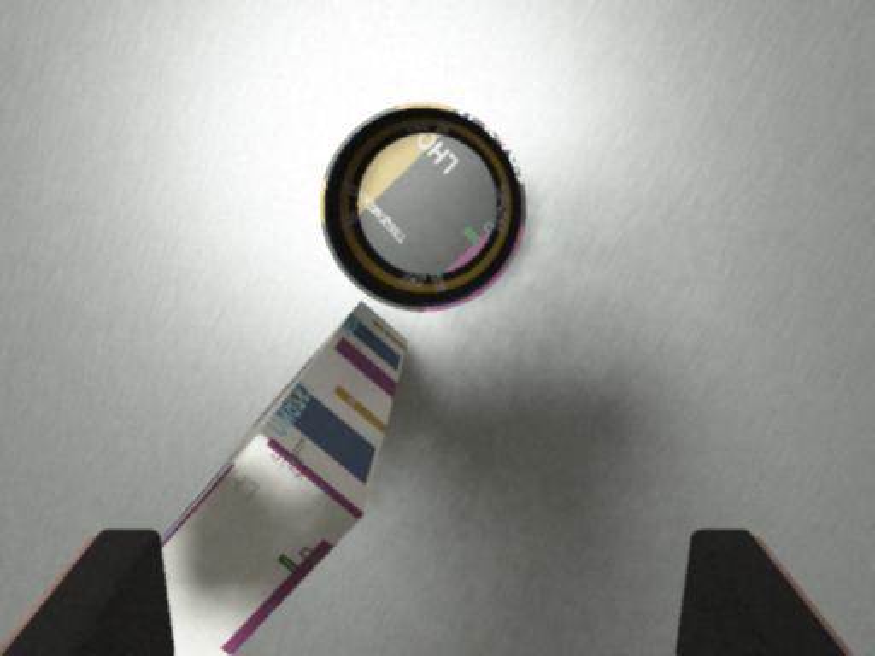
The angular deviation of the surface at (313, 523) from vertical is 90°.
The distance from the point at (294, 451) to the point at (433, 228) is 18 cm.
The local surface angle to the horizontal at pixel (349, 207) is 82°.
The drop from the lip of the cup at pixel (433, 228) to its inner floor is 6 cm.
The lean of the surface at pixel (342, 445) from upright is 0°.
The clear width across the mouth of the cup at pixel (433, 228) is 7 cm.
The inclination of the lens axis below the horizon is 78°.
